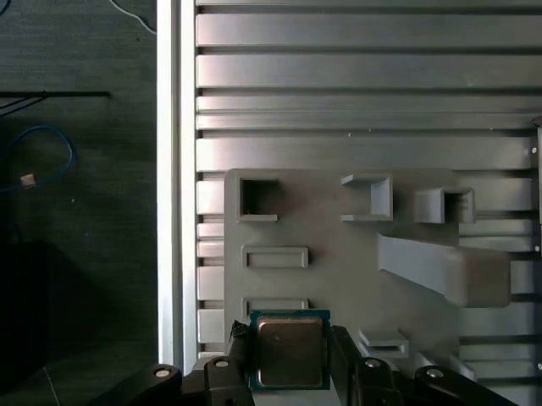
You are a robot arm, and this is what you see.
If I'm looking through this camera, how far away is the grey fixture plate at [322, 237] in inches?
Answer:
approx. 12.1 inches
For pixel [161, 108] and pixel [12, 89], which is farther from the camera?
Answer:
pixel [12, 89]
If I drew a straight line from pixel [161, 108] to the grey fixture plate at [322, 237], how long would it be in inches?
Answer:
approx. 7.6 inches
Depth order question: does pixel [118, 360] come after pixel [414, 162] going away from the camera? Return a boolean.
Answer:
true
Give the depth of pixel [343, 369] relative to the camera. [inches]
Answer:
approx. 4.6 inches
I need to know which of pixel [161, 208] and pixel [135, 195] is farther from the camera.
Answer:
pixel [135, 195]
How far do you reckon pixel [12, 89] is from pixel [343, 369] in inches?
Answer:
approx. 58.2 inches
